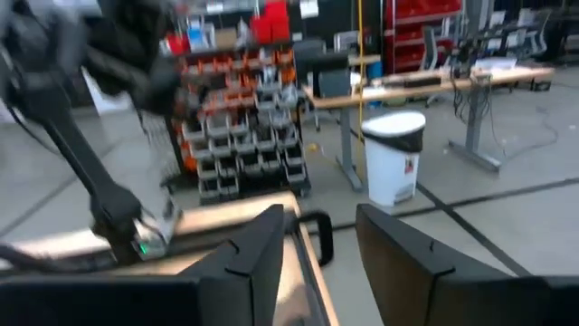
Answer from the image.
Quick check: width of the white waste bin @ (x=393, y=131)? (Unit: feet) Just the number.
1.2
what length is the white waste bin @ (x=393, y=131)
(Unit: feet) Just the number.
2.2
